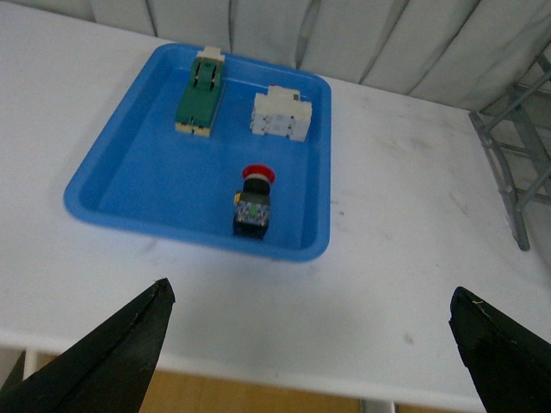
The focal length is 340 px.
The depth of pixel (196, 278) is 33.0 cm.
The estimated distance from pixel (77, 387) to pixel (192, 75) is 45.2 cm.
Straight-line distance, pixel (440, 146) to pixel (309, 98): 21.5 cm.
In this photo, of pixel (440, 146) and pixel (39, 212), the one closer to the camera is pixel (39, 212).
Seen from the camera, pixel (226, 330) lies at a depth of 30.7 cm.
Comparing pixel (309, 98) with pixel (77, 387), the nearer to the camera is pixel (77, 387).
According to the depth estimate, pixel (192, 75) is 45.3 cm from the camera.
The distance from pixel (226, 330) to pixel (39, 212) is 22.3 cm.
